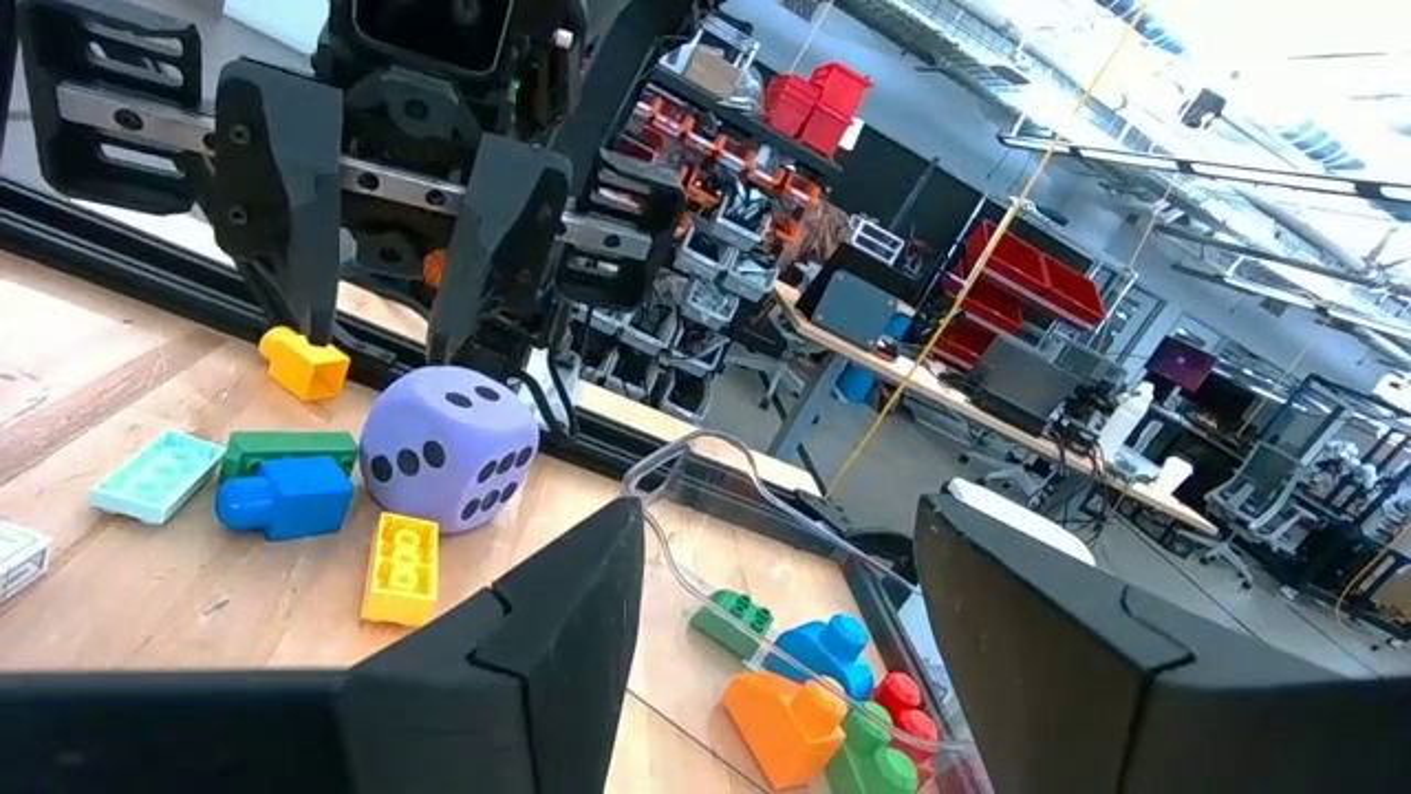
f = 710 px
The width across the yellow brick works out to 3.4 centimetres.
The photo places the purple die at a depth of 41.4 centimetres.
The yellow brick lies at roughly 37.3 centimetres from the camera.
